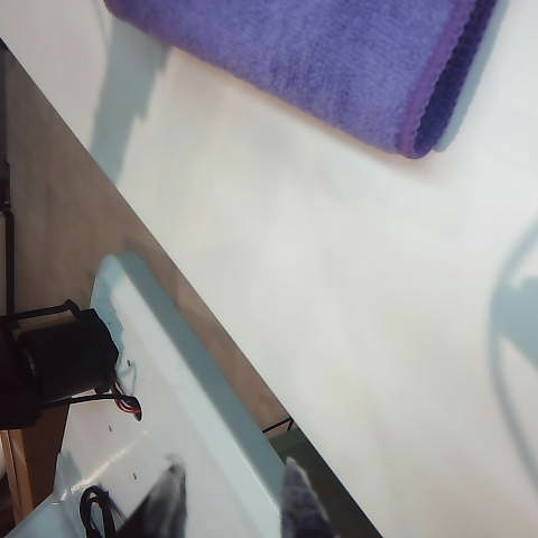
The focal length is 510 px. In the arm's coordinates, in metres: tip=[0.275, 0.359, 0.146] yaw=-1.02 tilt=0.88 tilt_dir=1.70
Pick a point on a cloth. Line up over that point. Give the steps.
Cloth: at (312, 49)
Where the gripper would land: (508, 336)
Offset right in the image ≈ -0.065 m
Offset up in the image ≈ 0.091 m
Image right, in the arm's axes = (cos(yaw), sin(yaw)) = (cos(-1.02), sin(-1.02)) = (0.523, -0.852)
Image up, in the arm's axes = (-sin(yaw), cos(yaw)) = (0.852, 0.523)
Move = offset right · image right + offset up · image up = -0.065 · (0.523, -0.852) + 0.091 · (0.852, 0.523) = (0.044, 0.103) m
Target = tip + move = (0.275, 0.359) + (0.044, 0.103) = (0.319, 0.462) m
Length of the move = √(0.044² + 0.103²) = 0.112 m
Lined up before the move (within 0.02 m)? 0.112 ≥ 0.02, so no
